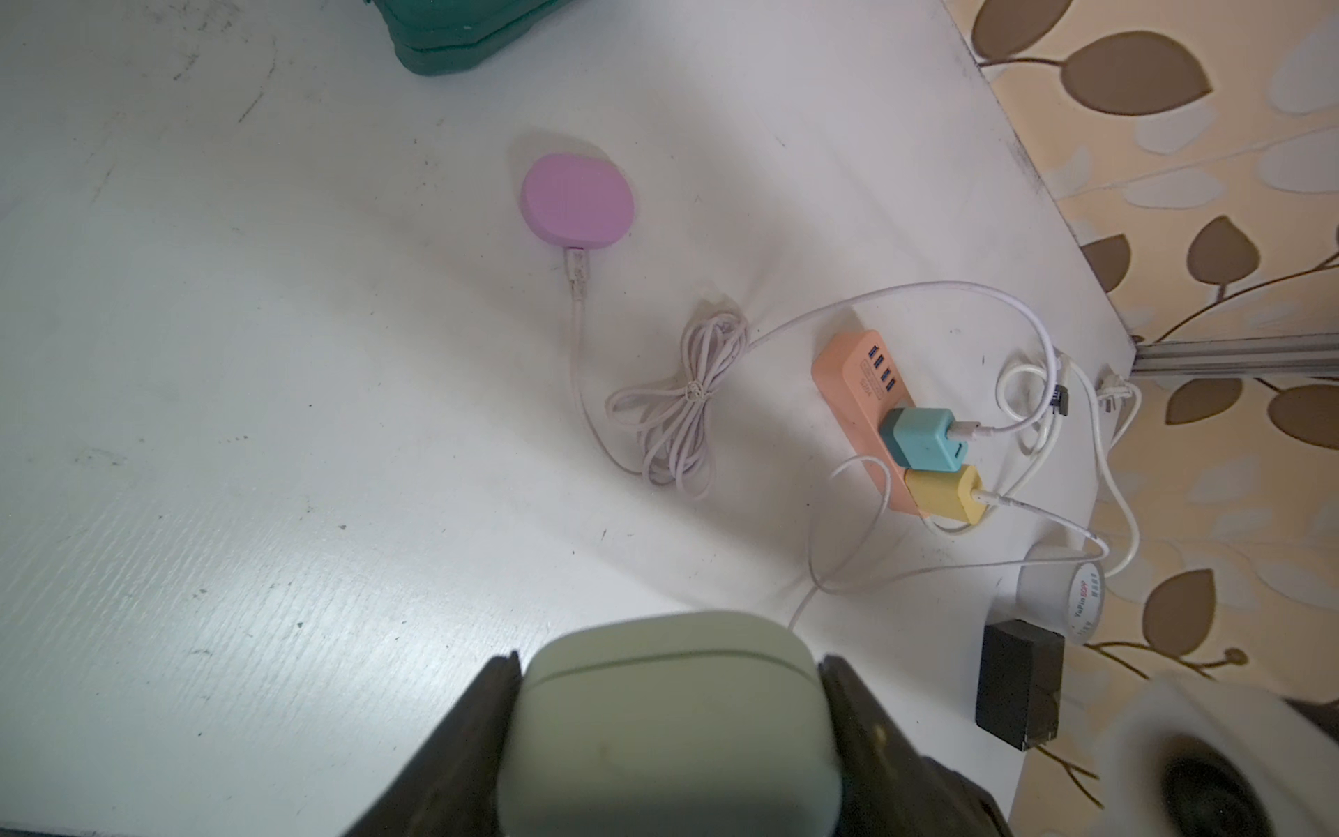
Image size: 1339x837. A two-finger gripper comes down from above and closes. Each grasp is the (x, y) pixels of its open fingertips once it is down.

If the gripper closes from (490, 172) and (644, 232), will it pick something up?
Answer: Yes

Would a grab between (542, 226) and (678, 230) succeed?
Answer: No

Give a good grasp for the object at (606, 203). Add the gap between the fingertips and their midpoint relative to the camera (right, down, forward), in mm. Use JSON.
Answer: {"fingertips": [[566, 271], [580, 149]], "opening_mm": 65, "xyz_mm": [-53, -109, 262]}

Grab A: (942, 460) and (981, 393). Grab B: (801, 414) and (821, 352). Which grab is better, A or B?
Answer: A

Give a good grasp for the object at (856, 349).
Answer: [[941, 402], [983, 448]]

